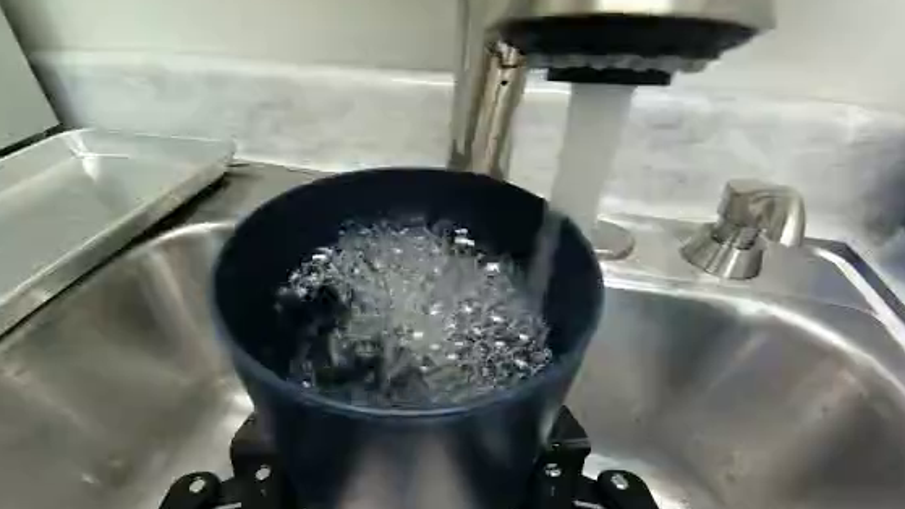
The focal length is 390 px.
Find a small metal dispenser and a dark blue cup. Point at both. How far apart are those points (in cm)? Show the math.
Small metal dispenser: pixel (747, 229), depth ≈ 26.3 cm
Dark blue cup: pixel (407, 459), depth ≈ 7.0 cm
Difference across the image ≈ 24.9 cm
Depth difference = 26.3 - 7.0 = 19.3 cm
Straight-line distance = √(difference across the image² + depth difference²) = √(24.9² + 19.3²) = 31.5 cm
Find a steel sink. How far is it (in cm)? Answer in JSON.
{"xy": [20, 501], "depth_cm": 25.9}
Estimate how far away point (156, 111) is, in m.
0.430
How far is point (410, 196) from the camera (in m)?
0.125
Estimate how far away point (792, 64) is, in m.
0.291
